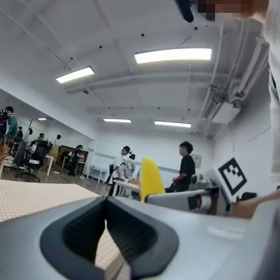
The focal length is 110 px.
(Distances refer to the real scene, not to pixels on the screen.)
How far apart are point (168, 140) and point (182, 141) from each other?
22.63 inches

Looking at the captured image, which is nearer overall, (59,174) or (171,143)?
(59,174)

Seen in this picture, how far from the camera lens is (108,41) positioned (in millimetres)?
2049

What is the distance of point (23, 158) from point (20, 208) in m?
3.002

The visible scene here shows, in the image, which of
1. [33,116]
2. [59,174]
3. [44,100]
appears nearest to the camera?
[44,100]

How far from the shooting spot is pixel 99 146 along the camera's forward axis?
533.5 cm

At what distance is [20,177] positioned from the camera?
5.592 feet

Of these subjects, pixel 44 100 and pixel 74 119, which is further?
pixel 74 119

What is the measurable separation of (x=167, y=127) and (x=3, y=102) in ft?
25.955

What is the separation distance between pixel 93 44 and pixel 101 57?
1.324ft

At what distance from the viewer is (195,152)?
4.889 metres

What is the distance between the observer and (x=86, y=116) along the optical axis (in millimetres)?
4930

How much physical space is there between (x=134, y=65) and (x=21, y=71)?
3.309 metres

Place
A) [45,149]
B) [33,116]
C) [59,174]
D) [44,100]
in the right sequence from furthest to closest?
[33,116], [59,174], [44,100], [45,149]

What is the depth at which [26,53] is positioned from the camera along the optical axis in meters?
1.781

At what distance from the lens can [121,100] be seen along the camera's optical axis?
4054mm

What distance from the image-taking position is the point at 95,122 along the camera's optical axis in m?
5.597

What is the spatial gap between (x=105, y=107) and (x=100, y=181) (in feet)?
11.046

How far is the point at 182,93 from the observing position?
3356mm

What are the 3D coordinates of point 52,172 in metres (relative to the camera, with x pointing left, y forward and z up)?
(3.211, 3.353, -1.285)

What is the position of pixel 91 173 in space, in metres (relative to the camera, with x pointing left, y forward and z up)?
(2.242, 5.007, -1.635)

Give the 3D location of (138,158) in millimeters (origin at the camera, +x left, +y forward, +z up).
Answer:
(51, 5062, -790)

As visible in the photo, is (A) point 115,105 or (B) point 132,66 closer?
(B) point 132,66
